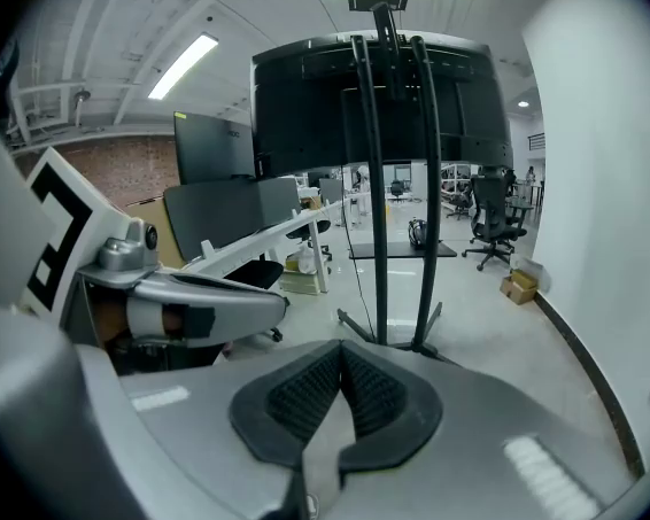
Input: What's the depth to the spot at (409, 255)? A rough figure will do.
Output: 0.64 m, roughly.
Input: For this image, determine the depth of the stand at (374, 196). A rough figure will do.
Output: About 0.55 m from the camera.
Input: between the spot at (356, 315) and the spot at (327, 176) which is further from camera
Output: The spot at (327, 176) is farther.
